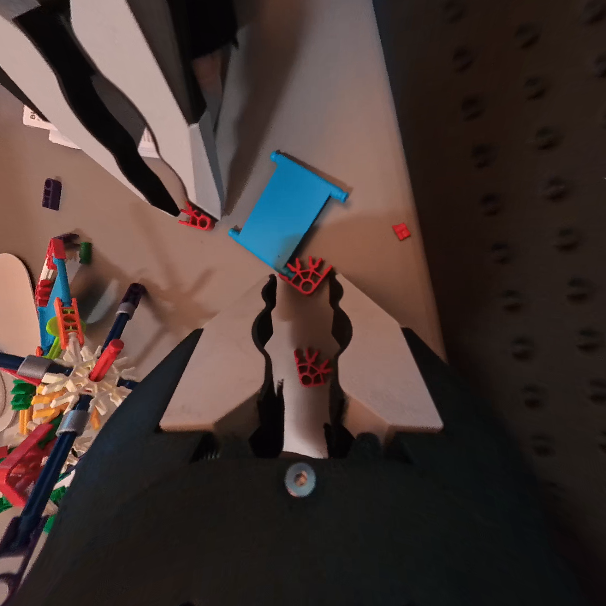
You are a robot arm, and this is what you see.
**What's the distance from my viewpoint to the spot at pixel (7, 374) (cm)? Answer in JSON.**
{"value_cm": 22.9}

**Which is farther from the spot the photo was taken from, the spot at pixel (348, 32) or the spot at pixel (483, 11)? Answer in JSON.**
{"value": "spot at pixel (348, 32)"}

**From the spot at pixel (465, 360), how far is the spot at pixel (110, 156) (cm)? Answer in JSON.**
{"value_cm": 20.1}

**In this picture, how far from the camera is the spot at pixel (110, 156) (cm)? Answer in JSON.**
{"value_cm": 12.4}

